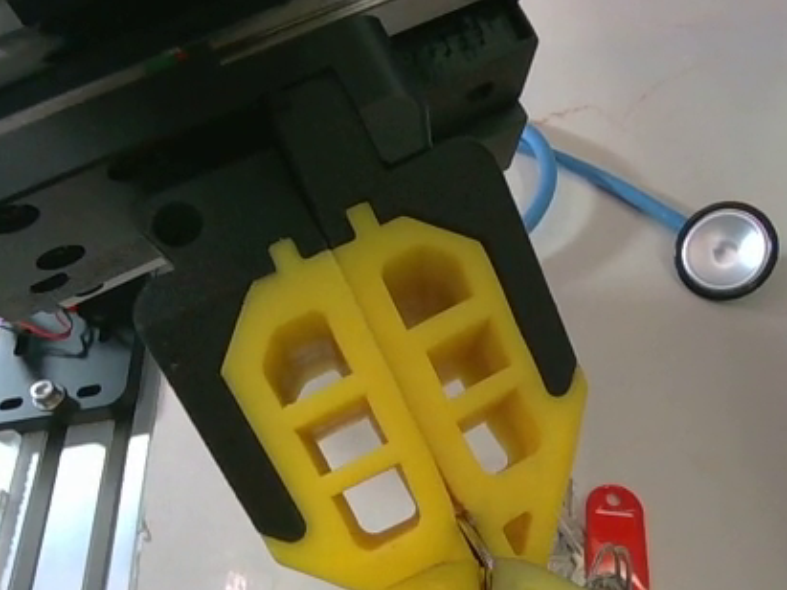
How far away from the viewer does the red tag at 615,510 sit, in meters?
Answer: 0.279 meters
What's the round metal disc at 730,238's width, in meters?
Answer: 0.044 meters
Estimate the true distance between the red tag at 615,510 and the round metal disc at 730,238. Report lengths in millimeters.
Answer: 139 millimeters
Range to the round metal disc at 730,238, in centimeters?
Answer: 33.9 centimeters
